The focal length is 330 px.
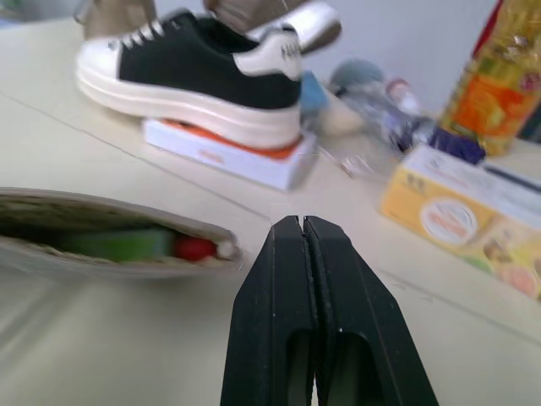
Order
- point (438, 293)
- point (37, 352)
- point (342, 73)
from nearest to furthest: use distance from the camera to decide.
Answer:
1. point (37, 352)
2. point (438, 293)
3. point (342, 73)

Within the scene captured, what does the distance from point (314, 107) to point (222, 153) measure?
0.143 m

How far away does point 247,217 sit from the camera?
12.15 inches

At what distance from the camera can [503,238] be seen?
27.5cm

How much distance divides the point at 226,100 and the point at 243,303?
0.293 metres

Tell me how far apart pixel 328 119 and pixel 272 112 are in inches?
5.16

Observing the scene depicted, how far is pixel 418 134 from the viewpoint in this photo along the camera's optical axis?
1.317 ft

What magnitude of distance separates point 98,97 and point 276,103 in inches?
8.23

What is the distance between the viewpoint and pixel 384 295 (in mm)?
65

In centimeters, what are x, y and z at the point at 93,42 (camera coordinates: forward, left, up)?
(38.1, 19.9, 18.4)

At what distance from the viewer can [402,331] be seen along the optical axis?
60 mm

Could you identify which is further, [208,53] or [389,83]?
[389,83]

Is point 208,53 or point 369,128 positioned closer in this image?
point 208,53

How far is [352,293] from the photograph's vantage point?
64 millimetres

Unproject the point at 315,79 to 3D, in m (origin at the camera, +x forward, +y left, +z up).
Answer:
(0.421, -0.063, 0.155)

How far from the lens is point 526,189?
29.6cm

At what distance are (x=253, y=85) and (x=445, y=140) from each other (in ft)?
0.776

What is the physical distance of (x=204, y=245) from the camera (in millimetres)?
185

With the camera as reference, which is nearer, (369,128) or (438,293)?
(438,293)

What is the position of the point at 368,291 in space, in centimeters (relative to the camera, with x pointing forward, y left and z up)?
(6.6, -2.0, -1.8)

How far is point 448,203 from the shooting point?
11.43 inches

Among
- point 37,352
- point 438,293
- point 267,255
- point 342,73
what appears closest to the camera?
point 267,255

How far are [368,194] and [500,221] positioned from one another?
0.122 meters
